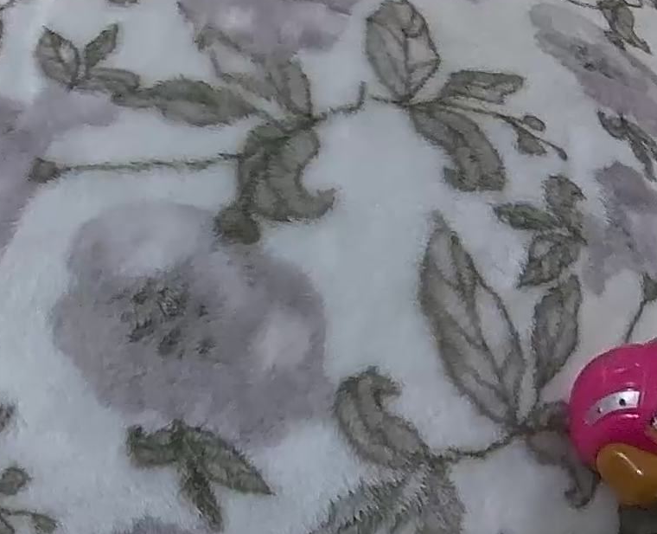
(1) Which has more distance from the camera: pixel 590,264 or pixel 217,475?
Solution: pixel 590,264
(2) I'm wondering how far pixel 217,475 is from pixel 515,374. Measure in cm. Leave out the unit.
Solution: 8.7
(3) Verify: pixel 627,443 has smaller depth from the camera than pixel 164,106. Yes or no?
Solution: yes
